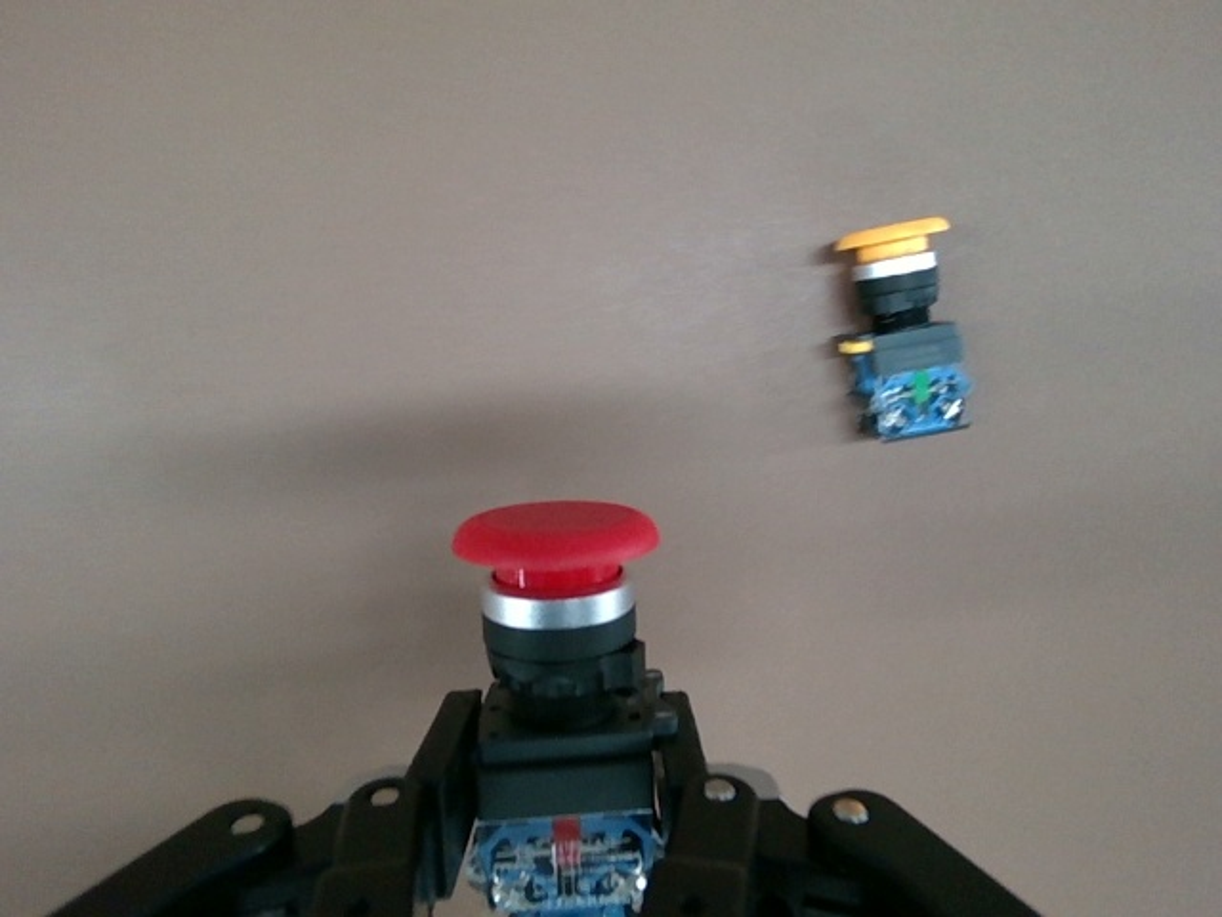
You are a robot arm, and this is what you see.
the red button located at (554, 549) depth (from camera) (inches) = 5.1
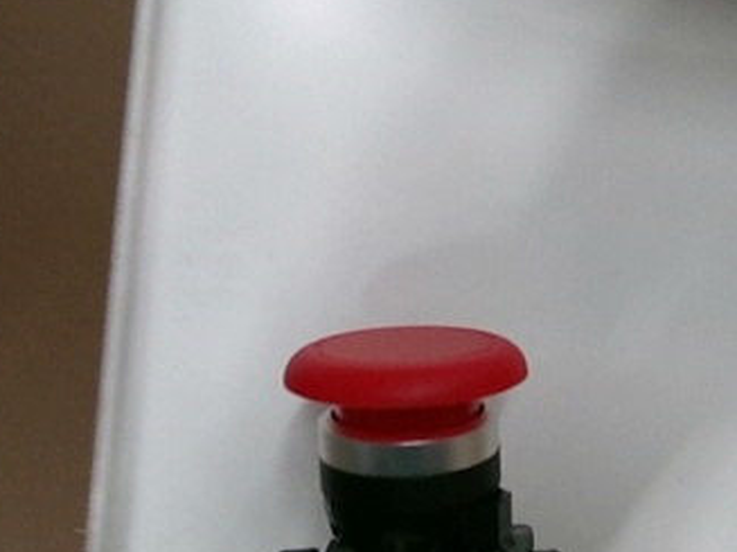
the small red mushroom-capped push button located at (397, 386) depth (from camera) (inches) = 5.1
